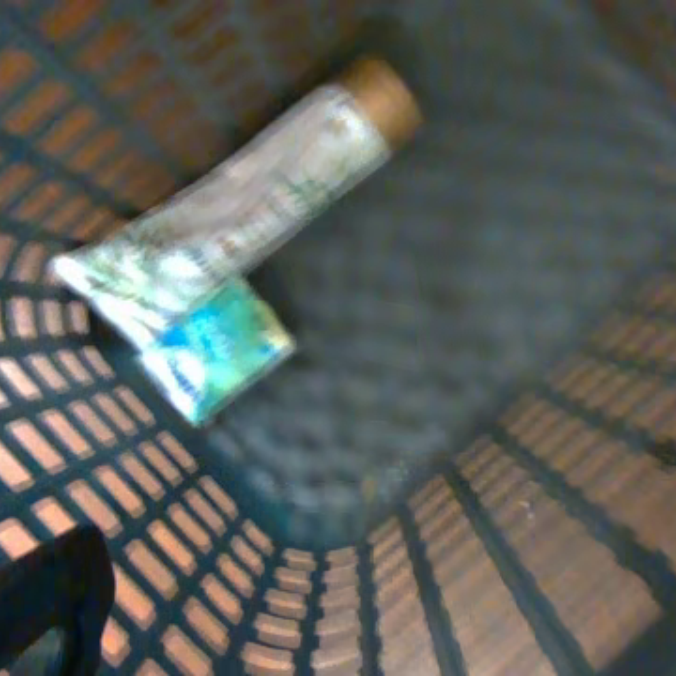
For the arm to point straight at the gold cap, its up/down shift in the gripper's own frame is 0.053 m up.
The gold cap lies to the gripper's left.
Right now, the teal packet is 0.267 m from the gripper tips.
The approach depth from the fingertips to the gold cap is about 0.289 m.
